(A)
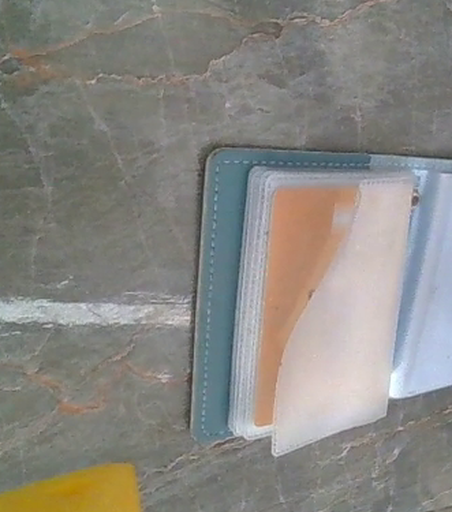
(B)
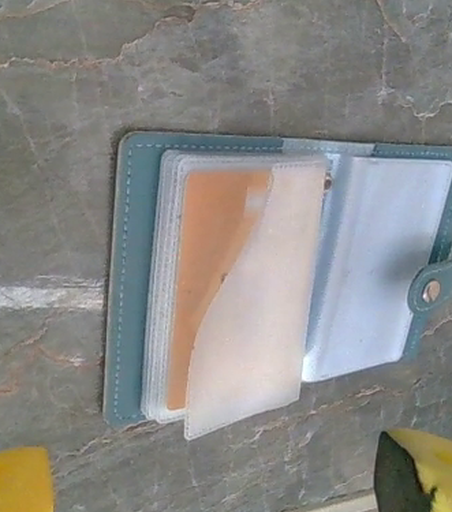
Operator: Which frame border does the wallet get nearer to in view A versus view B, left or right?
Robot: right
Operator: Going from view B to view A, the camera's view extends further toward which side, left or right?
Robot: left
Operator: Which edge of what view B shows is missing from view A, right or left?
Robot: right
